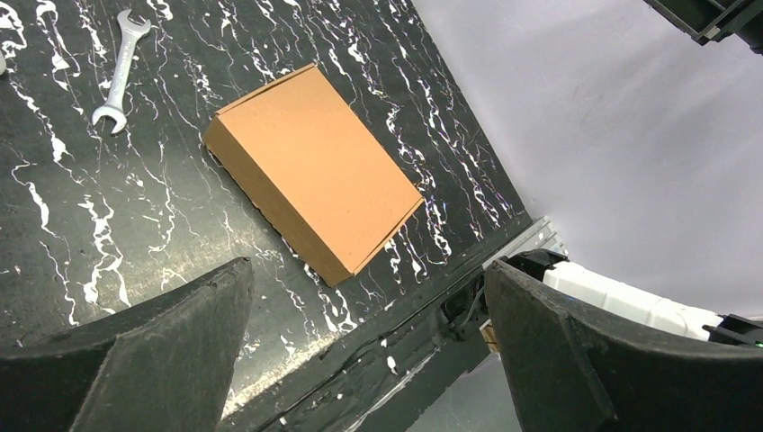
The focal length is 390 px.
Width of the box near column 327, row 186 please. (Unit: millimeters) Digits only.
261
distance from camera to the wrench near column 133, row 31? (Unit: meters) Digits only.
0.497
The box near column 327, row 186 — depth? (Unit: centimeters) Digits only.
51.4
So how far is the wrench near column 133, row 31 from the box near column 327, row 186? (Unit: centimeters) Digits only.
32.0
